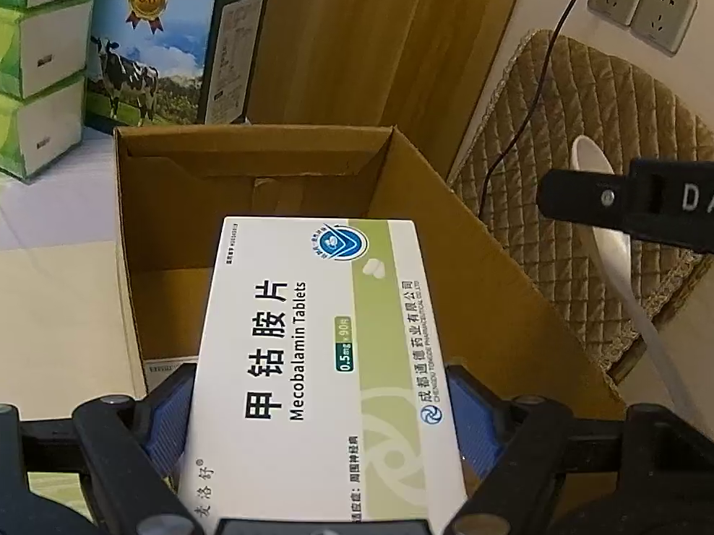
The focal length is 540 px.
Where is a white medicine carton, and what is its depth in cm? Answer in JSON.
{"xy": [320, 411], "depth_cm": 13.2}
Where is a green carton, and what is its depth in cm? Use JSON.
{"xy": [19, 53], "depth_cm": 37.6}
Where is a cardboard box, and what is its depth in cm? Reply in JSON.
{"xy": [175, 27], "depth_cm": 45.7}
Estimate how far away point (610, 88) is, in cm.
63.0
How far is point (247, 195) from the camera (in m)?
0.392
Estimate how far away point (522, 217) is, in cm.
76.3
